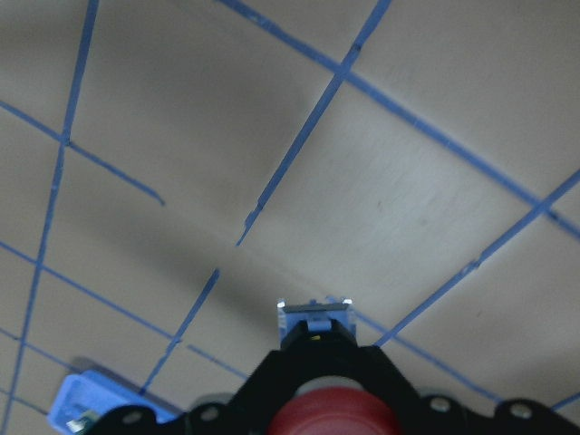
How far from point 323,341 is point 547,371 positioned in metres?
0.52

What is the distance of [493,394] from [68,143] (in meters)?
0.65

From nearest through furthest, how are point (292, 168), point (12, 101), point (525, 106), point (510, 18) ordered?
point (510, 18) < point (525, 106) < point (292, 168) < point (12, 101)

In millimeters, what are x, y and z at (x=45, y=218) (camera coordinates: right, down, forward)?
(-346, 6, 579)

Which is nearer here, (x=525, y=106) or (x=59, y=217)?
(x=525, y=106)

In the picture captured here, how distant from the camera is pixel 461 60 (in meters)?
0.36

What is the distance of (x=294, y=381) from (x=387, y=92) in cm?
31.9

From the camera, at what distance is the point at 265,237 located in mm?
515

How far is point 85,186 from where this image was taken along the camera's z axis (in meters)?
0.53

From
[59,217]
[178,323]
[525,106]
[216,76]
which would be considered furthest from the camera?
[178,323]

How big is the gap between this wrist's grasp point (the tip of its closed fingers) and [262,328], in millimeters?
466

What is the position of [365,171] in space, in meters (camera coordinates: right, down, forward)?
(0.074, -0.045, 0.439)

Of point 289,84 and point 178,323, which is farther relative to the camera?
point 178,323

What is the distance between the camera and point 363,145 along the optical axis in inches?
16.66

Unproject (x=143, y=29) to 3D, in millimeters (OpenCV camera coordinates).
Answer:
(-147, -180, 405)

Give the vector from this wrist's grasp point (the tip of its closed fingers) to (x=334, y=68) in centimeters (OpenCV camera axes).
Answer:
(2.6, -19.5, 22.8)

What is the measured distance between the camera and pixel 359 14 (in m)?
0.36

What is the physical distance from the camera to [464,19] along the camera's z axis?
34.4cm

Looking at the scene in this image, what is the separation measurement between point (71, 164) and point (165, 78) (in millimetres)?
186

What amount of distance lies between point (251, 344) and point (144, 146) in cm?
33.4

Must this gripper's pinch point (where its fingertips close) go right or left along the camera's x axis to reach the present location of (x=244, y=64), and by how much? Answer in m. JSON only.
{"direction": "left", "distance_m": 0.060}

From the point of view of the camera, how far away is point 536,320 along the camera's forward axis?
0.50 m

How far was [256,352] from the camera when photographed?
64.3cm

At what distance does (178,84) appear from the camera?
429 mm

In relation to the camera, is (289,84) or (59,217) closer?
(289,84)

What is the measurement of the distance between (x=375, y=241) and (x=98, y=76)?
13.89 inches

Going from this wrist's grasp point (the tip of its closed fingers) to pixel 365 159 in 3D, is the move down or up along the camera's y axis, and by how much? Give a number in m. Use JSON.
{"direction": "up", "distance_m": 0.116}
